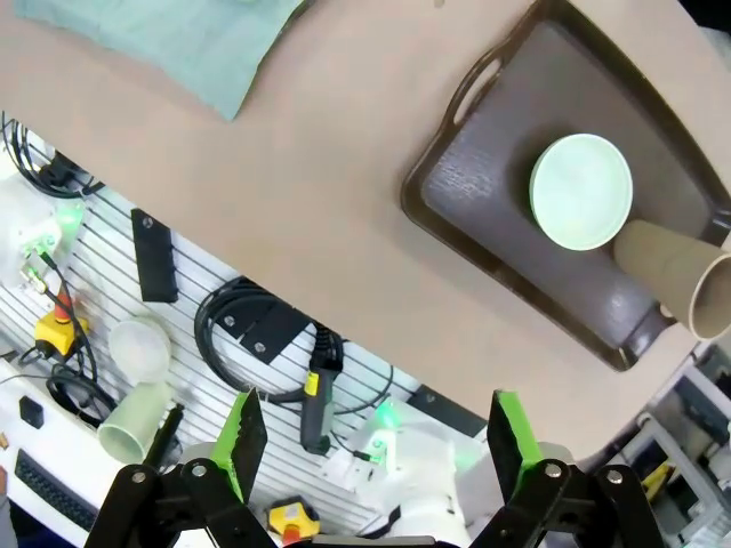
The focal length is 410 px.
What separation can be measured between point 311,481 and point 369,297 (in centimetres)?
49.7

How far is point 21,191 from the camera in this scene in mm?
457

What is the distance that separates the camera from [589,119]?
1.235ft

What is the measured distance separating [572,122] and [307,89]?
27.4 centimetres

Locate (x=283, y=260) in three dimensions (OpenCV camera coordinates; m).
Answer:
(-0.093, -0.024, 0.433)

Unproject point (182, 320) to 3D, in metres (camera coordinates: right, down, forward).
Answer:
(-0.302, 0.058, 0.615)

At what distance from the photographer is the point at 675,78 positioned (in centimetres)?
35.4

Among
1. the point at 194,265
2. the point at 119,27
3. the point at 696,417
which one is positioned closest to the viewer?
the point at 119,27

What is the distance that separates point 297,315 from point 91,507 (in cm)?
76.2

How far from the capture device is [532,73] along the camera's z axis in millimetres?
360

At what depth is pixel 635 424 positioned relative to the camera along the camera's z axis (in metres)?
1.690

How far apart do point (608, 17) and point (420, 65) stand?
0.227m

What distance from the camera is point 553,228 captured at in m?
0.370

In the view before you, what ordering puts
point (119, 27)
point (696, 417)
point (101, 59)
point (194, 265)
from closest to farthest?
point (119, 27)
point (101, 59)
point (194, 265)
point (696, 417)

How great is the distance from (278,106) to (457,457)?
0.654 m

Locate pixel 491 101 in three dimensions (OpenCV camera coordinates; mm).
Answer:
(119, -180, 372)

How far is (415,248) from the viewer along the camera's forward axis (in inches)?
16.95

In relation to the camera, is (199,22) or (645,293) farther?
(645,293)

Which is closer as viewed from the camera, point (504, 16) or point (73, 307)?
point (504, 16)

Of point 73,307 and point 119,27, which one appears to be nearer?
point 119,27

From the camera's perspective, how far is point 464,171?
1.308 feet

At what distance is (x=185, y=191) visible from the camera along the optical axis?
0.400 meters

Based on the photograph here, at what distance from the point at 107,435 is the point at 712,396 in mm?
2137
